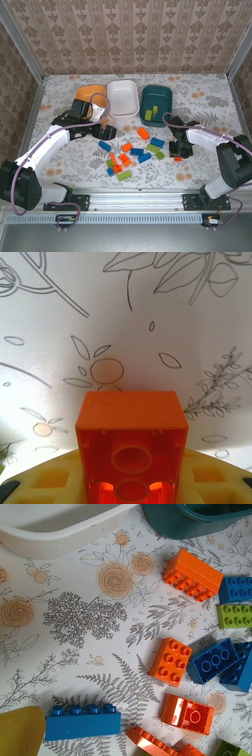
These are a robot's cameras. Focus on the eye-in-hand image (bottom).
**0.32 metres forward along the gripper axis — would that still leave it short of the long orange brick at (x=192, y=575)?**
no

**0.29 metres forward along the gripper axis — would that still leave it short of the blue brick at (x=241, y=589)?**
no

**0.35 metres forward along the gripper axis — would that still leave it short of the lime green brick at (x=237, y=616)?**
no

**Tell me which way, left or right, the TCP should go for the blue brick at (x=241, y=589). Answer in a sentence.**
With the gripper as reference, the blue brick at (x=241, y=589) sits to the right.

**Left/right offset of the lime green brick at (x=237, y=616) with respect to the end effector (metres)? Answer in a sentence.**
Laterally, the lime green brick at (x=237, y=616) lies away from the gripper tips by 0.124 metres right.

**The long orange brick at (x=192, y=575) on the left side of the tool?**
no

